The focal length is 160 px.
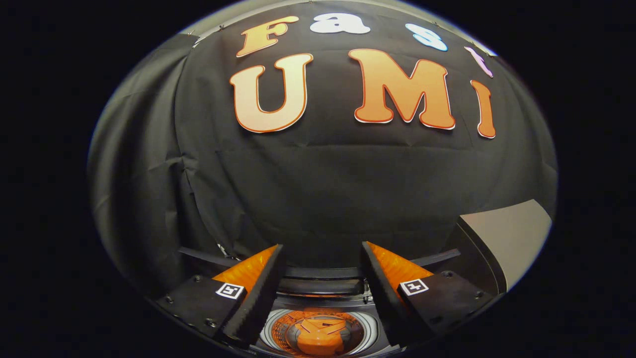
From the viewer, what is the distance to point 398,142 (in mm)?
453

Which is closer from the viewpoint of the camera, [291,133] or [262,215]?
[291,133]

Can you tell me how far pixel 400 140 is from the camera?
17.64 inches

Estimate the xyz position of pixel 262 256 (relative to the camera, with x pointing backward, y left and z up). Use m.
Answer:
(-0.120, 0.053, -0.076)

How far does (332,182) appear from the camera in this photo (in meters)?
0.533

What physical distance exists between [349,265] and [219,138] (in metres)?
0.883

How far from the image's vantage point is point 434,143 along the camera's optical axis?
0.432 meters

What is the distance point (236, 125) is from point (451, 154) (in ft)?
2.635

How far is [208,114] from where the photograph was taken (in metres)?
0.458

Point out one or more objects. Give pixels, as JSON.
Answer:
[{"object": "washing machine", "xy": [323, 298]}, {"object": "lid", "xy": [507, 238]}]

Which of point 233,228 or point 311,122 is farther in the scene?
point 233,228

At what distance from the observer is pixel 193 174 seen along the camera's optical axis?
47.2 cm

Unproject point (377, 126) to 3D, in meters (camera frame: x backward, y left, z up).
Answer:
(-0.440, -0.167, 0.194)

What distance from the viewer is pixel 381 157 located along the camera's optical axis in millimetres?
478

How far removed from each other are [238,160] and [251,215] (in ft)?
0.910

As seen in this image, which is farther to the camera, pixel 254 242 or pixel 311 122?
pixel 254 242

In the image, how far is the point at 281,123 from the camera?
1.537 ft

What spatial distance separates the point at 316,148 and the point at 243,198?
0.393 meters
